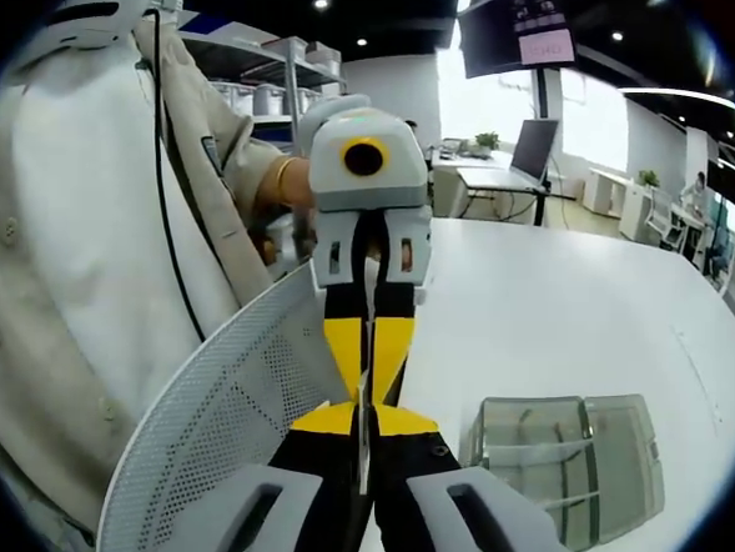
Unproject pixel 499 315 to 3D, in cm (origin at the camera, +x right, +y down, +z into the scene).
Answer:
(20.5, 5.9, 37.0)

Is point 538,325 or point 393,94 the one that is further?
point 393,94

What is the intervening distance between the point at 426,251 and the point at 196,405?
0.585 ft

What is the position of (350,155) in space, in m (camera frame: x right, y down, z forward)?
(-0.010, -0.069, 0.141)

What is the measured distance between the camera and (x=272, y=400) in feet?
0.622

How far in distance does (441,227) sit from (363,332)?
610 millimetres

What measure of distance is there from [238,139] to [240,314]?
0.273 meters

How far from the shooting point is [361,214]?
0.179 metres

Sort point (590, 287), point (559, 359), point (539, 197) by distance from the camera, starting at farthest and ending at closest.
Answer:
point (539, 197) > point (590, 287) > point (559, 359)

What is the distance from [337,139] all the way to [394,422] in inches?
5.65

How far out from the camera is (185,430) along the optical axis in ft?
0.374

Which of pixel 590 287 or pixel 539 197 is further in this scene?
pixel 539 197

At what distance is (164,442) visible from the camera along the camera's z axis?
96mm

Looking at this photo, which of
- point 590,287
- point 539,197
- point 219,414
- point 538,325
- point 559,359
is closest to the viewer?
point 219,414

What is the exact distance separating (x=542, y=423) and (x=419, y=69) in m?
5.125

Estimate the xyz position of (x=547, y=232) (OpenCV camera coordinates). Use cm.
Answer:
(52.2, -13.1, 63.3)

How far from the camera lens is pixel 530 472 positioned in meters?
0.162

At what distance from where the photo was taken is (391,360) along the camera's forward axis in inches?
4.93

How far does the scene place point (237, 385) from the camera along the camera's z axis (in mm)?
165

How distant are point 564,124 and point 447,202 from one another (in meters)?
3.338

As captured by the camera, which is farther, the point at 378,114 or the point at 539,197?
the point at 539,197

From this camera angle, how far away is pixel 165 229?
18.1 centimetres

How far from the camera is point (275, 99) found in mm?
1602
